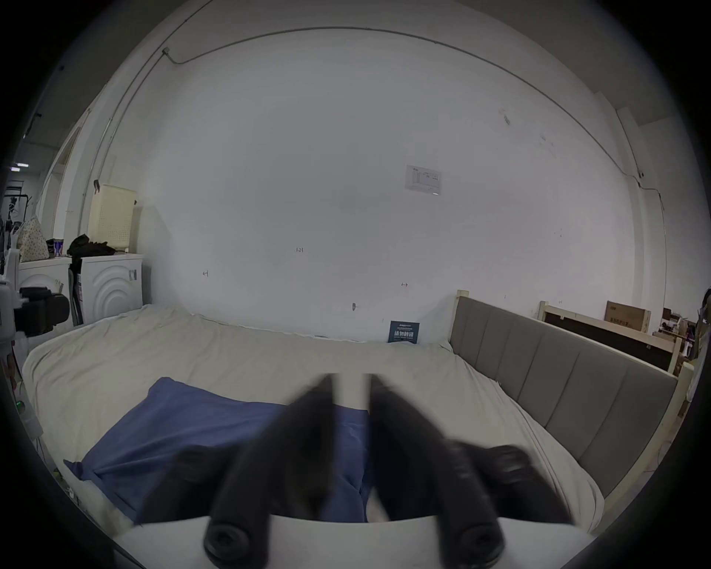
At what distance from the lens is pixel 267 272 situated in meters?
1.149

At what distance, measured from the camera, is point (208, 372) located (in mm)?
559

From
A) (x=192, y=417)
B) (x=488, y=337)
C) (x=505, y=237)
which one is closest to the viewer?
(x=192, y=417)

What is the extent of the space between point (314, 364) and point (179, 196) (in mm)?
1492

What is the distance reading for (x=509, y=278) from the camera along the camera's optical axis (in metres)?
1.194

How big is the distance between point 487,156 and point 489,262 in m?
0.761

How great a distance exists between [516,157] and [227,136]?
2130 mm

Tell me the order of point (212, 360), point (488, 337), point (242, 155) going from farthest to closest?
point (242, 155)
point (488, 337)
point (212, 360)

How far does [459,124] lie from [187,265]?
6.961ft

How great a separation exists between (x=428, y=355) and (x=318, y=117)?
1.546 m

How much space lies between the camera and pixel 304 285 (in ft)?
3.816

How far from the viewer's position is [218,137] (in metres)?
1.028

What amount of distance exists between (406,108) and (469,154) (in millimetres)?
528

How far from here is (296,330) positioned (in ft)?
3.885

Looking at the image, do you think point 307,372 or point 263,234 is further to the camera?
point 263,234

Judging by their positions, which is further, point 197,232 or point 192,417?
point 197,232

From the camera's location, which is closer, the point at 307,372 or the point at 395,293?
the point at 307,372

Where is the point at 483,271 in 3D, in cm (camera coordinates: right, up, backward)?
(81.9, 8.8, -118.6)

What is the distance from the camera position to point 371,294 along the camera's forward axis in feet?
3.876

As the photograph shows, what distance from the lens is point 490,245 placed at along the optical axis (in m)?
1.170

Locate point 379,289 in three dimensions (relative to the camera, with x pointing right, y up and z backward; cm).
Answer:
(13.1, -2.5, -118.0)

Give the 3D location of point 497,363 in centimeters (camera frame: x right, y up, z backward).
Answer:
(53.8, -29.9, -64.8)

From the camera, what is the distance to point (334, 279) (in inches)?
45.93
